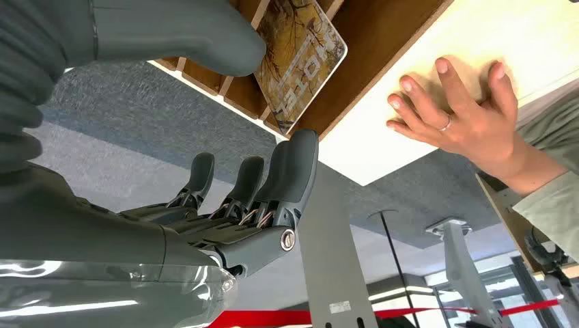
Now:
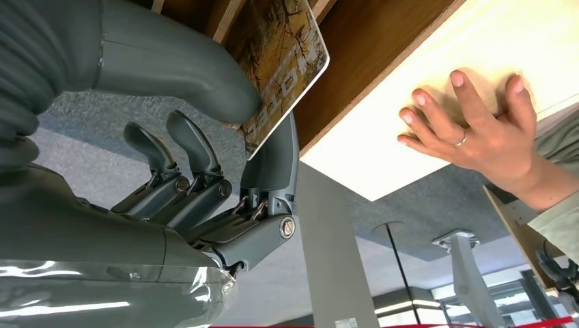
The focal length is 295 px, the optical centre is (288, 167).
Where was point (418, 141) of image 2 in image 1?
[405, 127]
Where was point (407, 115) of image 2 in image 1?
[395, 100]
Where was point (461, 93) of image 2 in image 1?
[446, 80]
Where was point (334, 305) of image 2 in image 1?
[328, 289]
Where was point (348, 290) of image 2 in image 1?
[342, 275]
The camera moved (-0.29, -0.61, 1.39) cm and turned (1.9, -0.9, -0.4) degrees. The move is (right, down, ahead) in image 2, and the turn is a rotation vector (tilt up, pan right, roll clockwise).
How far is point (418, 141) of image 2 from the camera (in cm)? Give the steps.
Match in image 1: (405, 127)
Lens distortion: small
With the camera's turn undone = (405, 127) rotated by (-1.9, 0.9, 0.4) degrees = (410, 138)
Parallax in x = 410 - 418 = -8 px, too small to triangulate
Estimated depth: about 36.9 cm
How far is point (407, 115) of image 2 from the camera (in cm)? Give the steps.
Match in image 1: (395, 100)
Lens distortion: small
With the camera's turn undone = (395, 100) rotated by (-1.9, 0.9, 0.4) degrees = (400, 111)
Parallax in x = 400 - 407 = -7 px, too small to triangulate
Estimated depth: about 33.5 cm
